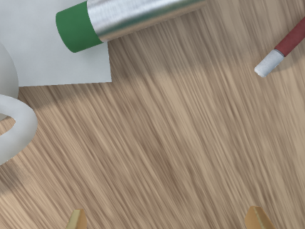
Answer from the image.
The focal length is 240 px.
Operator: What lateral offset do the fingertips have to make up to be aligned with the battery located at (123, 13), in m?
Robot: 0.019m to the left, approximately.
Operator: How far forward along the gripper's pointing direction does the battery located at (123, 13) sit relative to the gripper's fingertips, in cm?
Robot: 5.7cm more.
